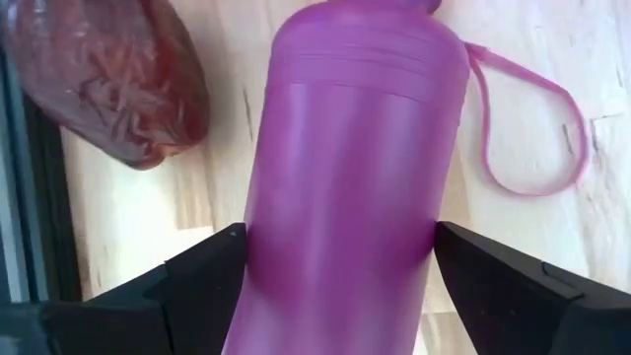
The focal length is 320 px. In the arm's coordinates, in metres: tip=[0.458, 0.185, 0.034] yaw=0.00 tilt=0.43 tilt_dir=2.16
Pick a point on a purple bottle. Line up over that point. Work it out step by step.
Purple bottle: pixel (345, 177)
Where the gripper would land: (347, 236)
Gap right in the image: about 0.003 m
Gap up in the image: about 0.020 m
Image right, in the arm's axes = (cos(yaw), sin(yaw)) = (cos(0.00), sin(0.00)) = (1.000, 0.000)
Image up, in the arm's axes = (-sin(yaw), cos(yaw)) = (0.000, 1.000)
Move = gap right * image right + gap up * image up = 0.003 * (1.000, 0.000) + 0.020 * (0.000, 1.000) = (0.003, 0.020) m
Target = tip + move = (0.458, 0.185) + (0.003, 0.020) = (0.461, 0.205) m
Length of the move = sqrt(0.003^2 + 0.020^2) = 0.02022 m
Lined up before moving (within 0.02 m)? 0.02022 >= 0.02, so no
